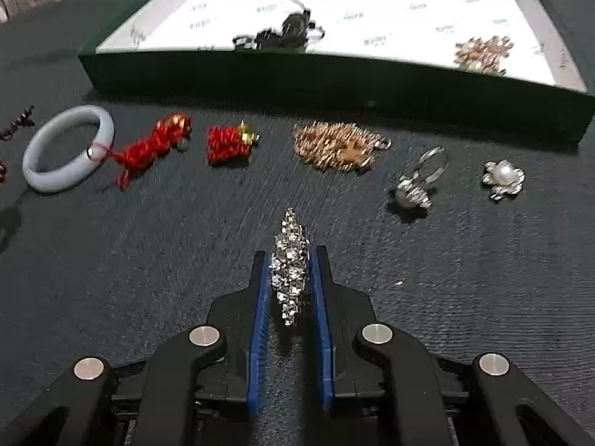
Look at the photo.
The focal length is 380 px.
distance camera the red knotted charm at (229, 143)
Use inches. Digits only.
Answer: 7.2
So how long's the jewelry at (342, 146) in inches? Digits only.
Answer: 1.8
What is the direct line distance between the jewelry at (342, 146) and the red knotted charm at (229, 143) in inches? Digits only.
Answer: 2.2
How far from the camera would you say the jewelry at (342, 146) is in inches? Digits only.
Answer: 7.1
